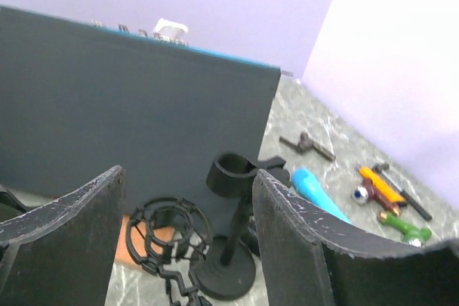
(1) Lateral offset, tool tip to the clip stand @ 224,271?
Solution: Around 0.039 meters right.
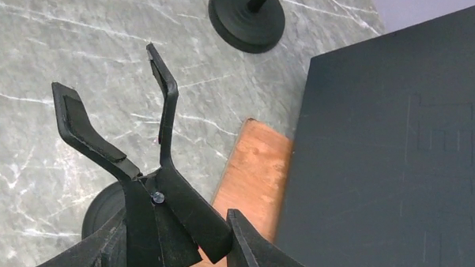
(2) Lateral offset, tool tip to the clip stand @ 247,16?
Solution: Around 0.071 meters right.
